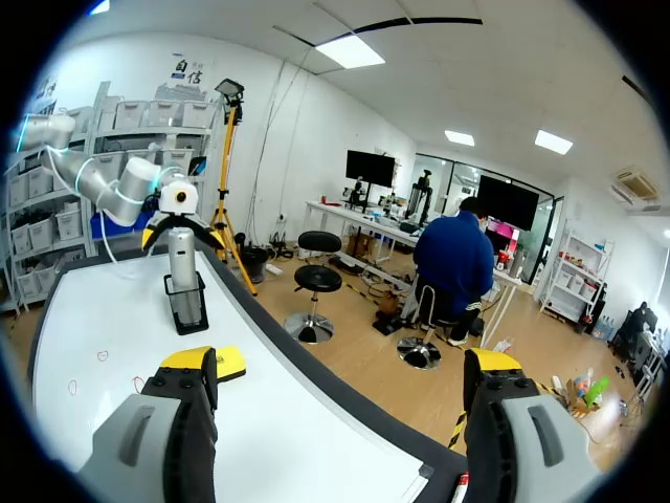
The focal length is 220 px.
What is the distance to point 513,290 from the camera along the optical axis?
1.275 metres

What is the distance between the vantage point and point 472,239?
3.403 feet

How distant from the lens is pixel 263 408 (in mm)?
252

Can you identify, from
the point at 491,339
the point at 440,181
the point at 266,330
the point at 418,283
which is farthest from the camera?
the point at 440,181

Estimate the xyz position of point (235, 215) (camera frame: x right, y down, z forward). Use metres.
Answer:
(-1.304, -0.509, 2.484)

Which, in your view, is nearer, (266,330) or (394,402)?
(266,330)

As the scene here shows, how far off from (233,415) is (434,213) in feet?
19.259

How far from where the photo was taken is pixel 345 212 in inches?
90.53

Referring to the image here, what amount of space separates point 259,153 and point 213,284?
2423 millimetres

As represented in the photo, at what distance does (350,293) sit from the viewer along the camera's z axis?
2.251 m

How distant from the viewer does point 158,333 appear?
0.304 m

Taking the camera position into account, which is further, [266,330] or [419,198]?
[419,198]

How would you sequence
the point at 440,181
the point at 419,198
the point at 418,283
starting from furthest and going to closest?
the point at 440,181 → the point at 419,198 → the point at 418,283

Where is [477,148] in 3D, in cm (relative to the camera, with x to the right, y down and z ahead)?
(308.3, -242.6, 381.8)

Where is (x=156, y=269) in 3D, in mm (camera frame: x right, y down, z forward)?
(-556, 40, 496)

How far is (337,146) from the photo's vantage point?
10.915ft

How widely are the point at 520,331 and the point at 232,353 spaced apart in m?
3.166

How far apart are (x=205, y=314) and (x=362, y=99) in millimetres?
4076

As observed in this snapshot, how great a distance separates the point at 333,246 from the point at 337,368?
849mm

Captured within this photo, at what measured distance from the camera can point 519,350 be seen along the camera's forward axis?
65.09 inches

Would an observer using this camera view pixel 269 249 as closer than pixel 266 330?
No

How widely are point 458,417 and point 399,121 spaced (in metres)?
4.857

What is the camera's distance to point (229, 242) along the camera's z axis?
1.755m
